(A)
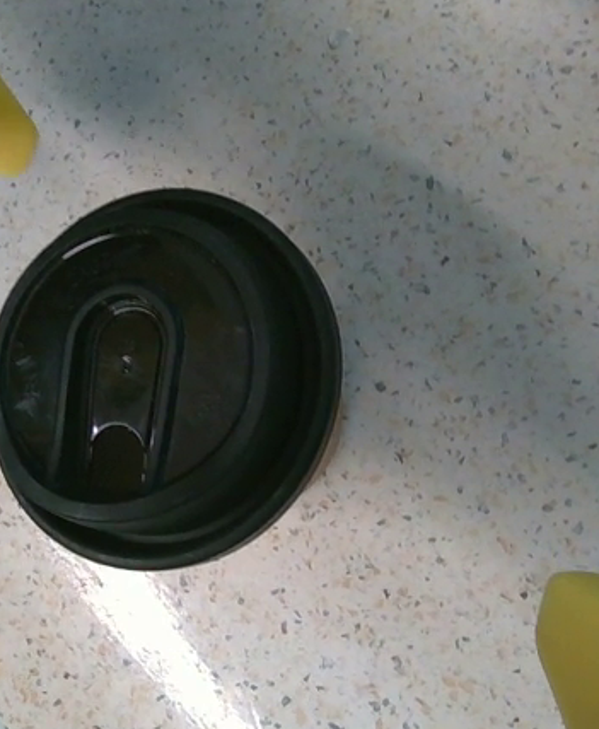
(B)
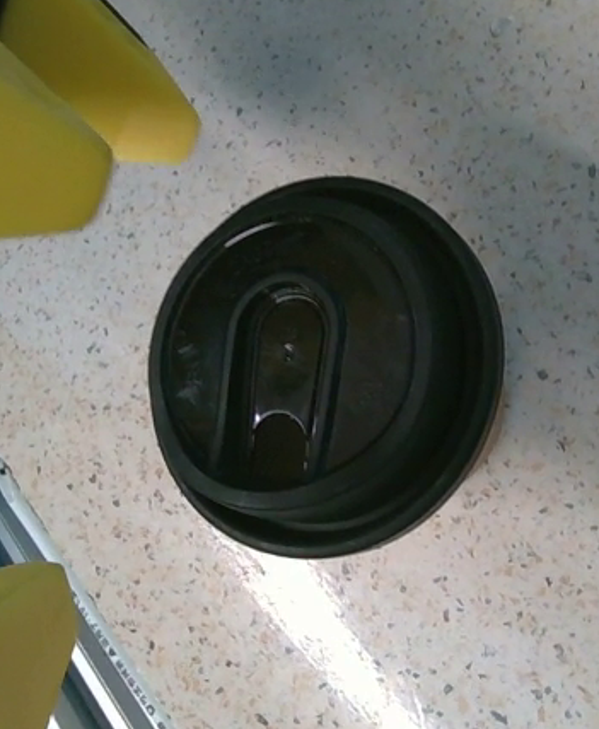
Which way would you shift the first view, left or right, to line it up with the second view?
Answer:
right
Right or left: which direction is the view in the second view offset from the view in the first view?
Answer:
left
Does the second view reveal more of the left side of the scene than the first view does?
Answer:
yes
